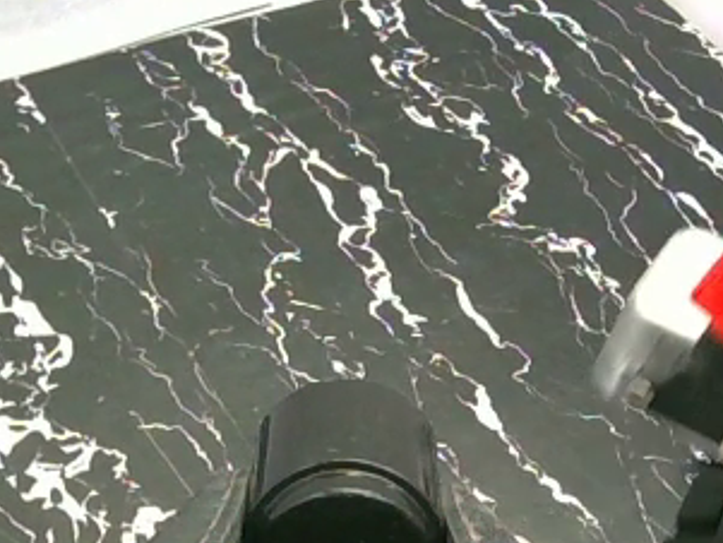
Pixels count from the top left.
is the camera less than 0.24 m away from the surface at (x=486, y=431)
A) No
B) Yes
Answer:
A)
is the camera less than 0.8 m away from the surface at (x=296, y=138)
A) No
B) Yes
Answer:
B)
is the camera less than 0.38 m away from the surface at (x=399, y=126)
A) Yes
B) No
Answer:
B)
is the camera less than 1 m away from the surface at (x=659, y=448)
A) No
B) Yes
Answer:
B)
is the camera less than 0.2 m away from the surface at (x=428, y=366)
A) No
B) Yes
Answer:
A)
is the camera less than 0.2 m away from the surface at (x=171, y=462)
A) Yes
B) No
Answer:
B)
